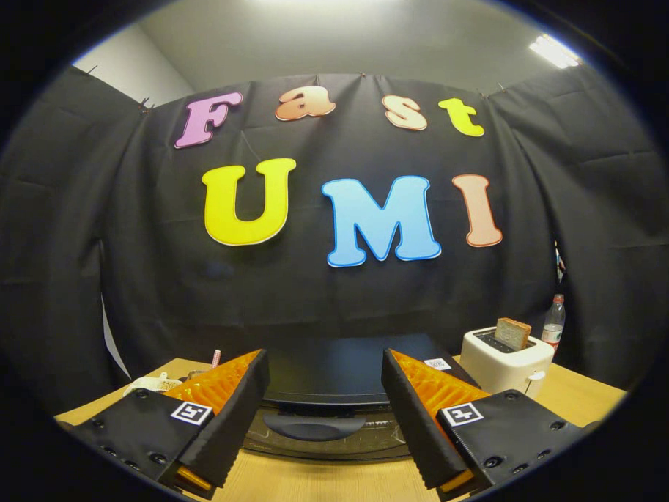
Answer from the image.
Estimate depth: the spot at (x=191, y=199). Tell me briefly. Answer: That's 700 mm.
Is the spot at (x=500, y=261) further back in the scene than the spot at (x=226, y=388)? Return a boolean. Answer: true
Estimate the camera's range to the spot at (x=368, y=162). Tell me briefly. Answer: The camera is 747 mm from the spot at (x=368, y=162).
Next, the distance between the spot at (x=466, y=369) and the spot at (x=226, y=388). Tell me briefly. Answer: Roughly 493 mm.
